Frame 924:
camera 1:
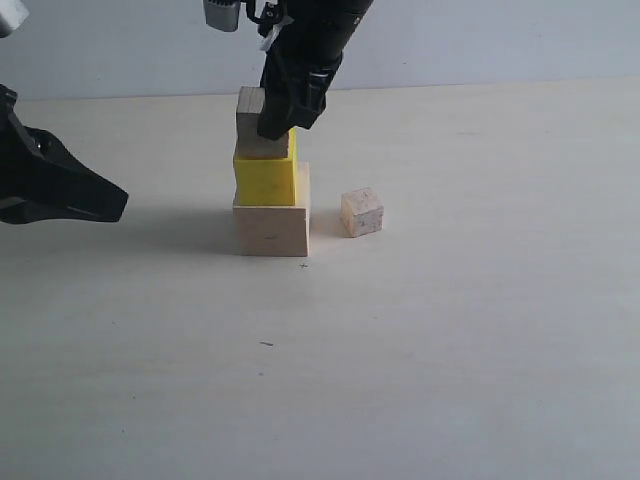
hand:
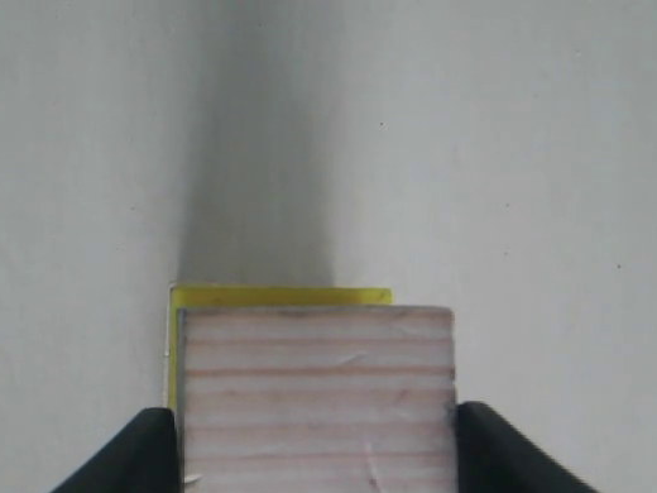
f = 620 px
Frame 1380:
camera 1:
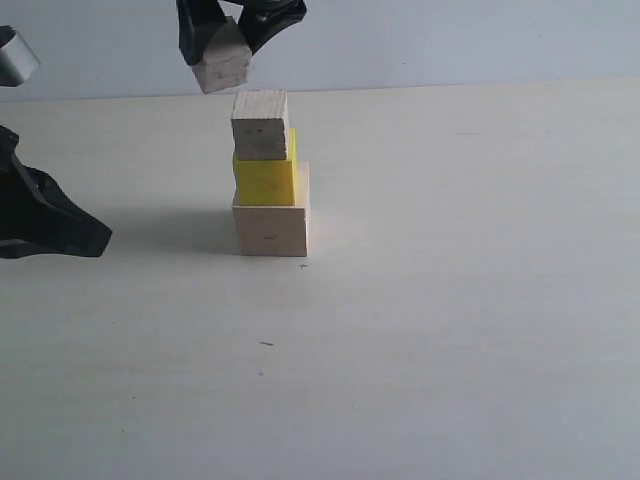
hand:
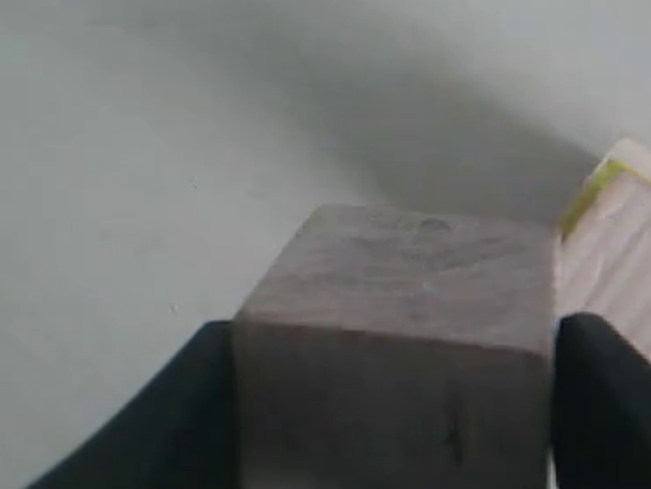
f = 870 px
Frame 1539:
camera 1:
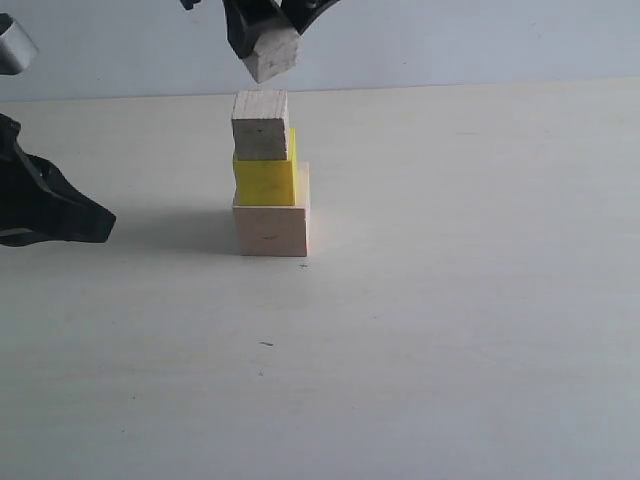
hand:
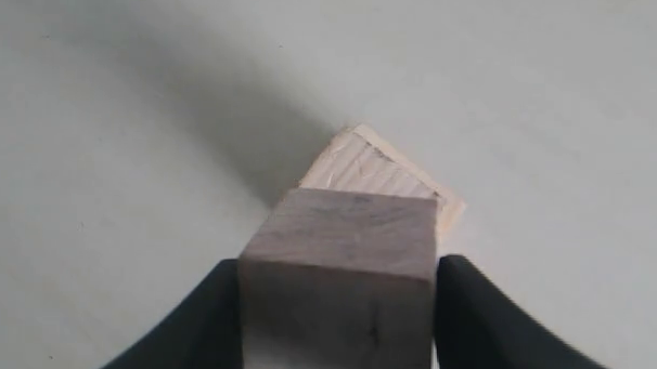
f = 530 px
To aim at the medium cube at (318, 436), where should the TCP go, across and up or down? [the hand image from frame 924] To center the medium cube at (318, 436) on the tool axis, the gripper moves 0.1 cm to the right and 1.0 cm up.
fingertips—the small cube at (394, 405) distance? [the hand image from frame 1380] The separation between the fingertips and the small cube at (394, 405) measures 2.0 cm.
